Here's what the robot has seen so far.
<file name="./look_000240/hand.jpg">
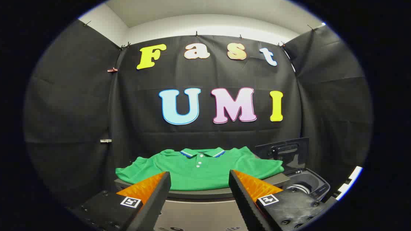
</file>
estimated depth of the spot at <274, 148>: 0.509 meters
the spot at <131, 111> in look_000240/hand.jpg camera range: 0.862 meters
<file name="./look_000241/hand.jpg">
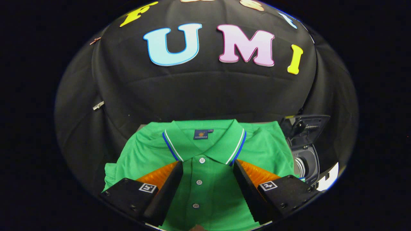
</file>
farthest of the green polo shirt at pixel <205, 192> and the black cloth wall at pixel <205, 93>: the black cloth wall
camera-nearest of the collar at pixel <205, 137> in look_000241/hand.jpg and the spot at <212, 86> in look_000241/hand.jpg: the collar at pixel <205, 137> in look_000241/hand.jpg
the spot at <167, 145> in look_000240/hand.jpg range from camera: 0.871 meters
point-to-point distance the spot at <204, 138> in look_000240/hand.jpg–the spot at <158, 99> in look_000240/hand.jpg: 0.499 meters
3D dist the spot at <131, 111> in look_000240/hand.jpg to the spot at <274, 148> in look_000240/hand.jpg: 1.039 meters
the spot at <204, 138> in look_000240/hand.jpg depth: 0.893 meters
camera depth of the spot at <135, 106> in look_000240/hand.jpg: 0.866 meters
